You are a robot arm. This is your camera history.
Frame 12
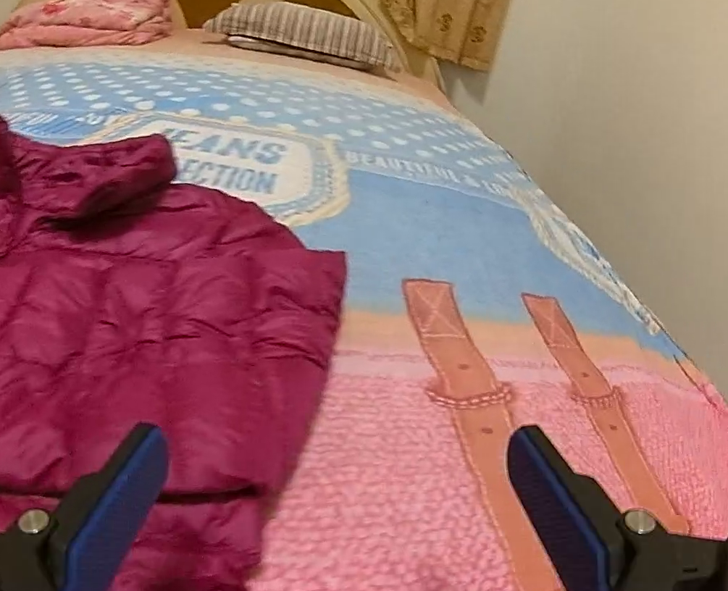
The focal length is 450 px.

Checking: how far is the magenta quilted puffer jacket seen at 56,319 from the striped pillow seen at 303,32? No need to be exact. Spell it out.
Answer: One hundred thirty-three centimetres.
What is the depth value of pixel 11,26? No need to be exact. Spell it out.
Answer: Eighty-seven centimetres.
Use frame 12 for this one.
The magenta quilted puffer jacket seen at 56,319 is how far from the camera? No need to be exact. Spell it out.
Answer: Twenty centimetres.
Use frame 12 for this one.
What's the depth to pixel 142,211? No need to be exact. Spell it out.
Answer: Thirty centimetres.
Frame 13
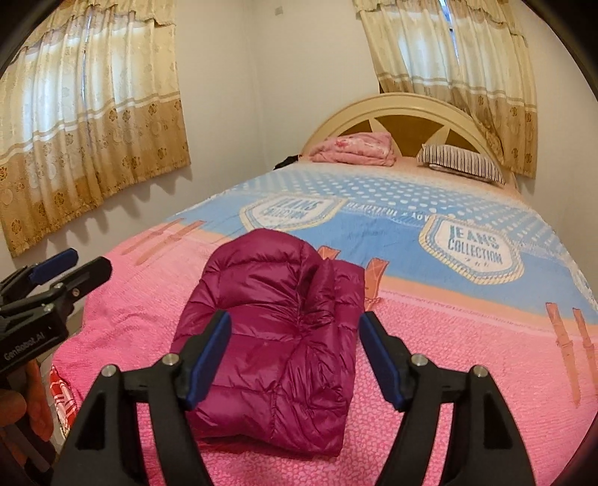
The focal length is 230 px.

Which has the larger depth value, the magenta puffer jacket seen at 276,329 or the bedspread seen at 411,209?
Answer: The bedspread.
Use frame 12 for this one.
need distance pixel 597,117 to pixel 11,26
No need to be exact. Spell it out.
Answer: Two hundred fourteen centimetres.
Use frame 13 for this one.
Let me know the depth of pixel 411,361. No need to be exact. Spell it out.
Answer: Seven centimetres.
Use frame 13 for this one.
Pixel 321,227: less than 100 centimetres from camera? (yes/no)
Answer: Yes.
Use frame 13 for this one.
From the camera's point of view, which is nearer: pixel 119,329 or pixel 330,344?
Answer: Pixel 330,344.
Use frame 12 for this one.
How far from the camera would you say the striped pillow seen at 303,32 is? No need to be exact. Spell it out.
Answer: One hundred twenty-two centimetres.
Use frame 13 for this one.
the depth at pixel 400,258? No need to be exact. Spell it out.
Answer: Forty-six centimetres.
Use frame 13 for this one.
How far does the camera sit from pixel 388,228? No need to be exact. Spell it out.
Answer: Fifty-six centimetres.
